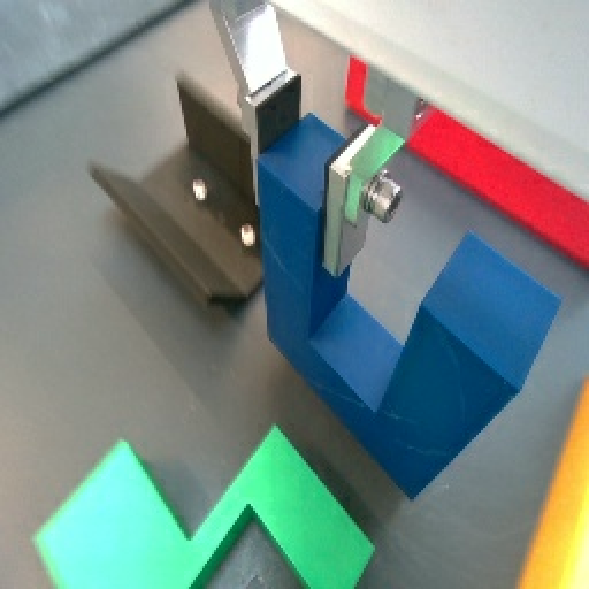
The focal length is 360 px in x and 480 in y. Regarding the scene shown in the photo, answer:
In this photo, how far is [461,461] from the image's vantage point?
20.2cm

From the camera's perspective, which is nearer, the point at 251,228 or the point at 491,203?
the point at 251,228

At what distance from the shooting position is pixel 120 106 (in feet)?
1.08

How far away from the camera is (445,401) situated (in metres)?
0.12

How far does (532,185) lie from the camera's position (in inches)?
9.92

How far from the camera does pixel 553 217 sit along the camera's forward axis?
253 mm

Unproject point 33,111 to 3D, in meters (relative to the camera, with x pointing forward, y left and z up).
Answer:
(0.323, 0.232, 0.125)

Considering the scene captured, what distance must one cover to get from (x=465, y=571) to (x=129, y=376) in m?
0.20

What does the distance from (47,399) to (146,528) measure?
102mm

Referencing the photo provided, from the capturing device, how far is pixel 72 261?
0.26 metres

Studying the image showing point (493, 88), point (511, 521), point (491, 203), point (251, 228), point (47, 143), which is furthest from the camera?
point (47, 143)

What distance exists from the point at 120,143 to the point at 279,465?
0.25m

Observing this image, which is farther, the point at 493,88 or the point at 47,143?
the point at 47,143

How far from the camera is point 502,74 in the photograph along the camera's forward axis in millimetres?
58

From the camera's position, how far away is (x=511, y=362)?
96 millimetres

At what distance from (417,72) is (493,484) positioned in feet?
0.63

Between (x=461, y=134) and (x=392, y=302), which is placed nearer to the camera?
(x=392, y=302)

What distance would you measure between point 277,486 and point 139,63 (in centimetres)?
33.9

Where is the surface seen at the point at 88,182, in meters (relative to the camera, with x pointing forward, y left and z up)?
(0.286, 0.160, 0.067)

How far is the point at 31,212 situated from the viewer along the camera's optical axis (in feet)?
0.90

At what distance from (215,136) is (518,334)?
0.23 metres

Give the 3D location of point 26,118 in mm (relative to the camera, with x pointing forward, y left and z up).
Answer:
(319, 235, 118)

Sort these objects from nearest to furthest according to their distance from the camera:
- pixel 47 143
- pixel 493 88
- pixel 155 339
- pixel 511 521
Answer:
1. pixel 493 88
2. pixel 511 521
3. pixel 155 339
4. pixel 47 143
